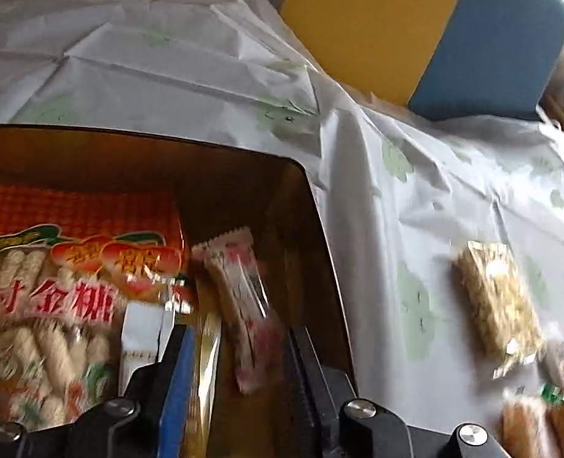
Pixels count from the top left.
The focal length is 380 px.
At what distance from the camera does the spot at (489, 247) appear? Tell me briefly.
11.7 in, roughly.
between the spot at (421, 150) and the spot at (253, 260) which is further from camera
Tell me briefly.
The spot at (421, 150) is the more distant one.
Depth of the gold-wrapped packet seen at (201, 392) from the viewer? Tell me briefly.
About 5.7 in from the camera.
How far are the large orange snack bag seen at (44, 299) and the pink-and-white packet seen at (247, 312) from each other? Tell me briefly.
About 3.8 in apart.
